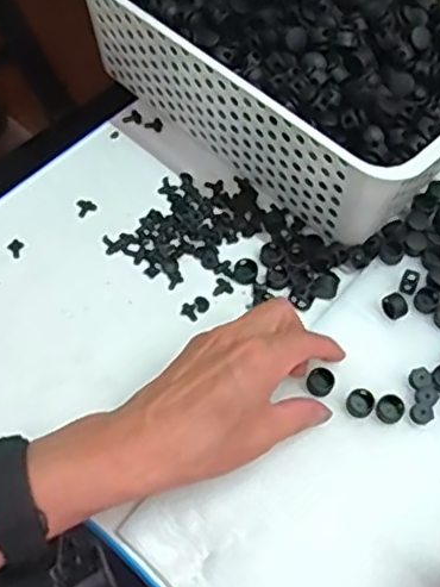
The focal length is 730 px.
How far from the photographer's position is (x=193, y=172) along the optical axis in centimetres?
56.1

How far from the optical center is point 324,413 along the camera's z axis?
0.450 m

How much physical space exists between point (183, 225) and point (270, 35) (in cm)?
15.0

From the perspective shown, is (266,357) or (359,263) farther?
(359,263)

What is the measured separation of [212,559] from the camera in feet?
1.397

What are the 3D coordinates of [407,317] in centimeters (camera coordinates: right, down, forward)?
(12.8, 1.6, 49.6)

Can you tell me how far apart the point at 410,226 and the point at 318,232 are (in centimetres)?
6.7

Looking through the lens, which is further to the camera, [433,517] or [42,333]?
[42,333]

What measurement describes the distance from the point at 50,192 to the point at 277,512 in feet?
0.931

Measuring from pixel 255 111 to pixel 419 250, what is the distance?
0.506ft

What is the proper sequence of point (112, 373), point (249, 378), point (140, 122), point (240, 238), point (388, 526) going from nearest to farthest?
point (249, 378), point (388, 526), point (112, 373), point (240, 238), point (140, 122)

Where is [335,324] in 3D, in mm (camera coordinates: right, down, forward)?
(79, 21, 498)

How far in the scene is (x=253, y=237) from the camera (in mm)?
534

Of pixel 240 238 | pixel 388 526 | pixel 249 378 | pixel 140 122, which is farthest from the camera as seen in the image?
pixel 140 122

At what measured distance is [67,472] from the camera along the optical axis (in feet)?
1.226

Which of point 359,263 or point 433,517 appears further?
point 359,263

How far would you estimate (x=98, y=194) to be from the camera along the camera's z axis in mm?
548

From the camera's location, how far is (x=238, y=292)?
51.5cm

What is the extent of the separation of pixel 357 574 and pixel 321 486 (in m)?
0.052

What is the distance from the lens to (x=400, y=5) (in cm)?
51.6

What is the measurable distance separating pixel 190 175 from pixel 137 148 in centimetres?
5.0

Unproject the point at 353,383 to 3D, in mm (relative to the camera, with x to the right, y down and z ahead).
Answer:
(86, 58, 468)

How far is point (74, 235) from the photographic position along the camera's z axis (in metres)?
0.532
